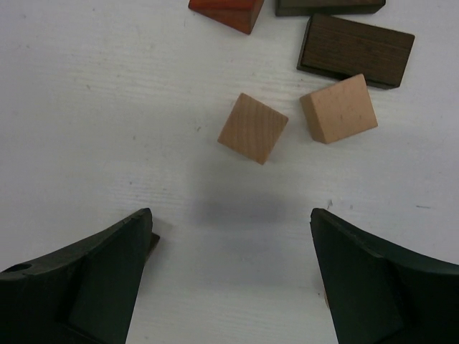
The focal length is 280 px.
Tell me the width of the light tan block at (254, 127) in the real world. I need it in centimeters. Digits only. 2.9
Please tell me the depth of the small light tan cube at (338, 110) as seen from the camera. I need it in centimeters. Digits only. 14.9
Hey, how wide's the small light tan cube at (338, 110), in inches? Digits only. 1.4
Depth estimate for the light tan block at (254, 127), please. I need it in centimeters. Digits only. 15.3
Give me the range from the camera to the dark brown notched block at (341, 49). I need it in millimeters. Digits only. 158
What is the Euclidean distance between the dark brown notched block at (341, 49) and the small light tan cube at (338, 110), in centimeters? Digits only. 3.8
